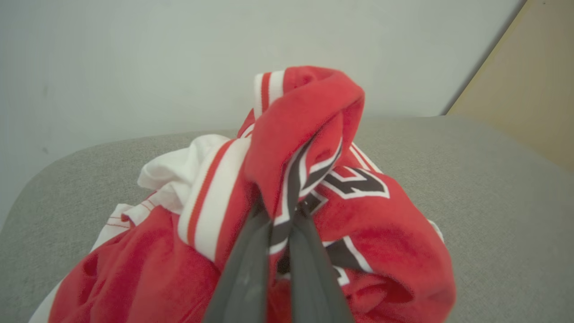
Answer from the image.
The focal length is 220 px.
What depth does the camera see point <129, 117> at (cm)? about 34.8 centimeters
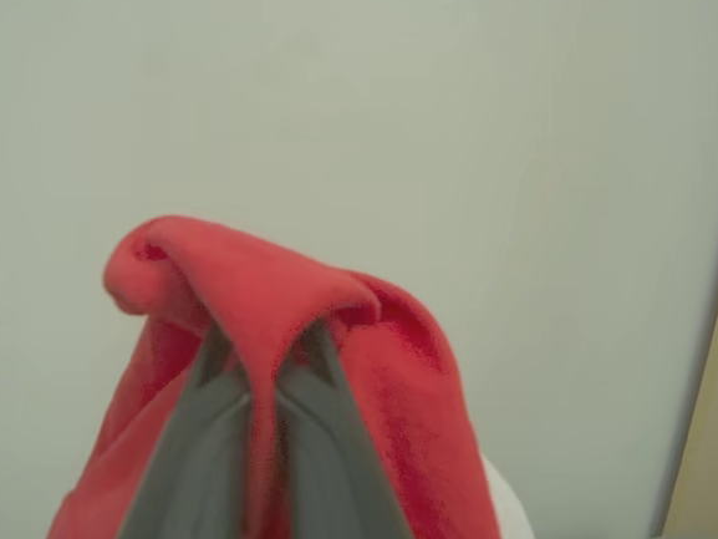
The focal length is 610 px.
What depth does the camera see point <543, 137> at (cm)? about 62.8 centimeters
